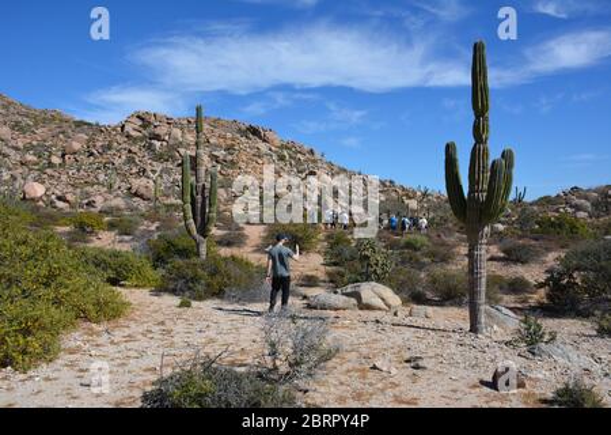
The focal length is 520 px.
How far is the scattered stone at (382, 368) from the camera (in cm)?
589.8
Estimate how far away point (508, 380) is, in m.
5.31
